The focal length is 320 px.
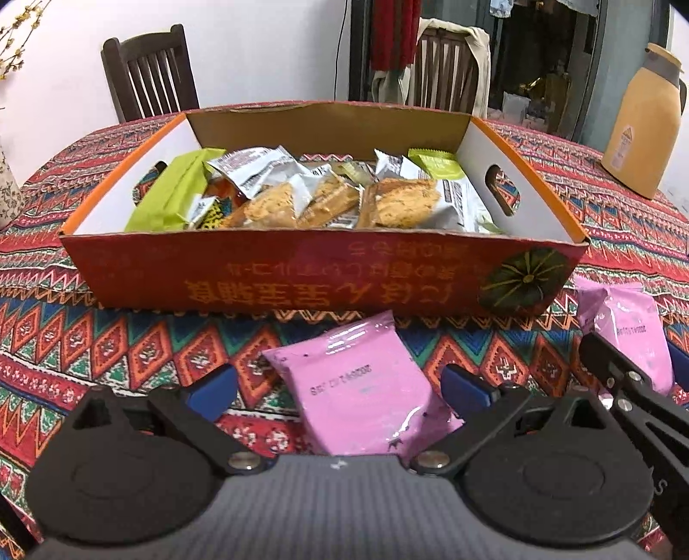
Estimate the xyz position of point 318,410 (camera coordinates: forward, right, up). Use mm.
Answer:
(135, -9, -54)

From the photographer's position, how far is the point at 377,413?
0.134 m

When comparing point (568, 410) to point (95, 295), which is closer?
point (568, 410)

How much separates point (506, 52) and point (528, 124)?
846 mm

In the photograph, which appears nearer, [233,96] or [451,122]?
[451,122]

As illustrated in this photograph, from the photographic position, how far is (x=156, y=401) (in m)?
0.078

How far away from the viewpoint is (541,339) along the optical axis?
0.603 feet

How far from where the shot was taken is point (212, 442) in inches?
2.54

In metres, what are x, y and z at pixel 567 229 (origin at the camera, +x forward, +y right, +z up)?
(0.163, 0.142, 0.036)

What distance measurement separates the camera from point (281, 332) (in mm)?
186

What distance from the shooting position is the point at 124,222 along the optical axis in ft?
0.655

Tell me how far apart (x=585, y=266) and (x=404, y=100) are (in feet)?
4.283

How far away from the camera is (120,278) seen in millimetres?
165

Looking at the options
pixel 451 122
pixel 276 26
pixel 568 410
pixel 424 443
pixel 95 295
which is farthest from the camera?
pixel 276 26

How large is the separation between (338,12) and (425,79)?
0.644 metres

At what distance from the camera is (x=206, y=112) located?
0.963ft

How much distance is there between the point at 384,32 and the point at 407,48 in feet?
0.398

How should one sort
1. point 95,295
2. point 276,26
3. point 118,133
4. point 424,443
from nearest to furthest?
point 424,443, point 95,295, point 118,133, point 276,26

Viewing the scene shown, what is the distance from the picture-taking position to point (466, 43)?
109.0 centimetres

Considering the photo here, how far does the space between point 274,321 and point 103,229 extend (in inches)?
5.49

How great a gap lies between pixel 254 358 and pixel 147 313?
3.43 inches

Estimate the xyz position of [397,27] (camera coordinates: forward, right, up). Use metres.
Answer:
(1.011, 0.239, 1.090)

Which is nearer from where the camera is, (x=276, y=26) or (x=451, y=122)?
(x=451, y=122)
